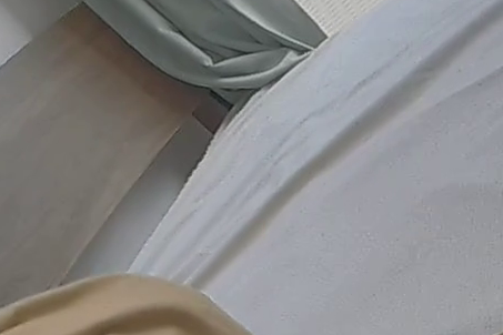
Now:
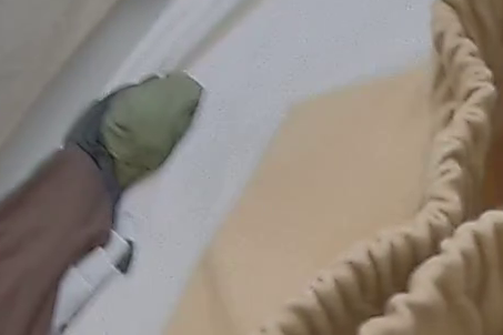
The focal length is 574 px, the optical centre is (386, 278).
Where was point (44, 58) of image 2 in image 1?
[57, 259]
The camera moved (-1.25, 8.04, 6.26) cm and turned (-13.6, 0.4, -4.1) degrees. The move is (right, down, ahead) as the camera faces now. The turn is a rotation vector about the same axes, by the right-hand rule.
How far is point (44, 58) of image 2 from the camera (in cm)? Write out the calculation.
Match in image 1: (57, 259)
Lens distortion: too large to triangulate
Depth ≈ 91.5 cm
